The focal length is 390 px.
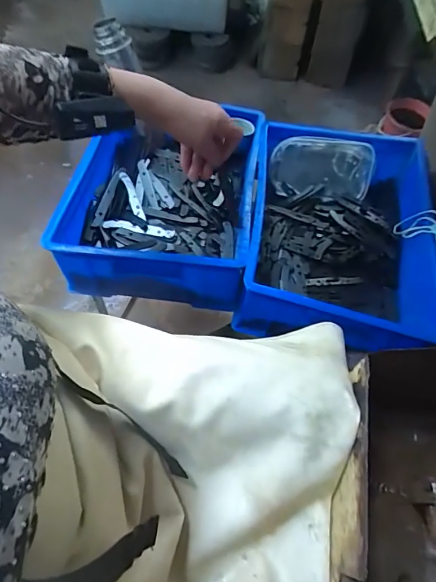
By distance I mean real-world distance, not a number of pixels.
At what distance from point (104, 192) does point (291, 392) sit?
479mm

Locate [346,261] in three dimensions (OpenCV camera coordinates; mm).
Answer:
(236, -54, 715)

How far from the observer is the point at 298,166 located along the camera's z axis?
2.507ft

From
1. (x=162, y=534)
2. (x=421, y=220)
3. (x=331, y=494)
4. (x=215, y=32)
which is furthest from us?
(x=215, y=32)

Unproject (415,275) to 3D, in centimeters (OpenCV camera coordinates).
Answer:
(32.1, -2.5, 63.2)

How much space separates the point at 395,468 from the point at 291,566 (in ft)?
0.793

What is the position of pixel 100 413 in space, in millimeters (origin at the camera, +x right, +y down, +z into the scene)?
(-111, 116, 366)

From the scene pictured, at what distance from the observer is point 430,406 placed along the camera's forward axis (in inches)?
22.24

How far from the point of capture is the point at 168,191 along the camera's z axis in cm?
70.7

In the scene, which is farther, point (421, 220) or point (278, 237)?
point (278, 237)

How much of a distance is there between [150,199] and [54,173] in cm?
128.8

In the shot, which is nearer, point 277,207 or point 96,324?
point 96,324

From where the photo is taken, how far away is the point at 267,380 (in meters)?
0.398

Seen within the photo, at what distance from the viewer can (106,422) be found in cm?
37.1

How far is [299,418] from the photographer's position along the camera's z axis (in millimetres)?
388

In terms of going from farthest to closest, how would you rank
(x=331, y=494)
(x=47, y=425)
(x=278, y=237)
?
(x=278, y=237) > (x=331, y=494) > (x=47, y=425)

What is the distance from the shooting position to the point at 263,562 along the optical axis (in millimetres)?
414

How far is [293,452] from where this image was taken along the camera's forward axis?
388mm

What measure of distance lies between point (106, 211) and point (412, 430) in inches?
23.50

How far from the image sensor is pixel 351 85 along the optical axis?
1.997 meters

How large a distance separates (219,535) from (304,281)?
1.408 ft

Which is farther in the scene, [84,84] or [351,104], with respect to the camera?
[351,104]

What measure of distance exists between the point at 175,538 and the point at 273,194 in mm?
595
